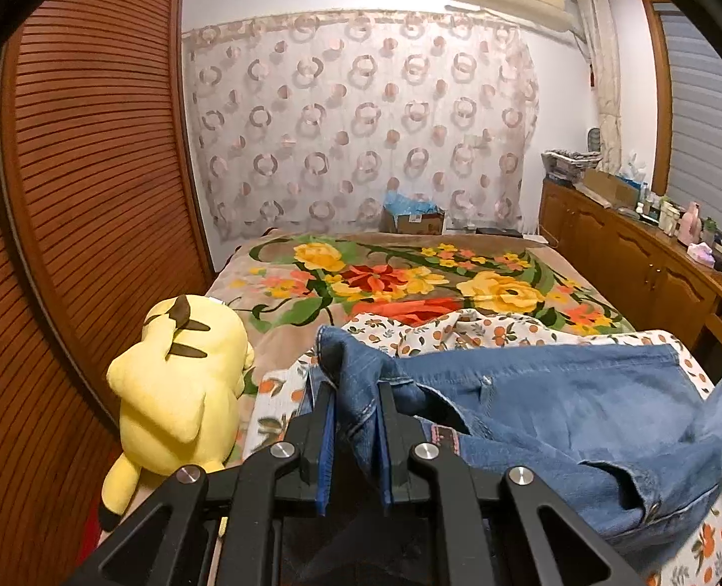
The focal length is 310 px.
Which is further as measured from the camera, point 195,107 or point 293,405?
point 195,107

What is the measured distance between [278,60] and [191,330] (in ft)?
5.527

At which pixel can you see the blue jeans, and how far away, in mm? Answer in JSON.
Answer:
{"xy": [537, 380], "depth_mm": 254}

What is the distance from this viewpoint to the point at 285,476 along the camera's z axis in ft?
0.216

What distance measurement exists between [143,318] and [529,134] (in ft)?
7.410

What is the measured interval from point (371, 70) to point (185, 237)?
1.407 meters

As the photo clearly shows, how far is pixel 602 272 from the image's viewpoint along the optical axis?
136.5 centimetres

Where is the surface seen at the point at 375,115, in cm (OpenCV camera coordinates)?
(8.7, -105.6, 162.1)

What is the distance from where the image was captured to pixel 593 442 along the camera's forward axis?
183 millimetres

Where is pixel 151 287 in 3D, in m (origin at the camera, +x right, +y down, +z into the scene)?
(-0.562, -0.026, 0.697)

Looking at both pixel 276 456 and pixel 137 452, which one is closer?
pixel 276 456

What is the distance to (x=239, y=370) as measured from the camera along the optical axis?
573 mm

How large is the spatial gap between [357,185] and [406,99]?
0.624 metres

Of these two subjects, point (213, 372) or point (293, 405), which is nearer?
point (293, 405)

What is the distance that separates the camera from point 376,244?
123.8 cm

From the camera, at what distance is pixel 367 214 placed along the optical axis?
1.916 meters

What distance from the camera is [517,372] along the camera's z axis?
26.5 centimetres

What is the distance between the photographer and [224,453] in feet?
1.388
